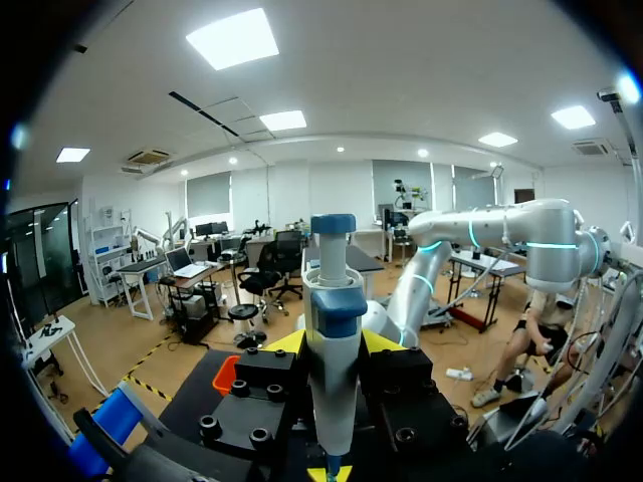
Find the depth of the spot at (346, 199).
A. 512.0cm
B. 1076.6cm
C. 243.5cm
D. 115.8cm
A

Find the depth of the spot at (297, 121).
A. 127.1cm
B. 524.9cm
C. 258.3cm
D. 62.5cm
C

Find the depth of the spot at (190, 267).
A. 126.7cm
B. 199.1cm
B

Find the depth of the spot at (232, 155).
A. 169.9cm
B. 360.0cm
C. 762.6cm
B

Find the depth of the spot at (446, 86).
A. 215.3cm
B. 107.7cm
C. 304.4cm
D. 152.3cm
D

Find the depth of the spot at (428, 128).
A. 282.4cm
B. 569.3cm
A

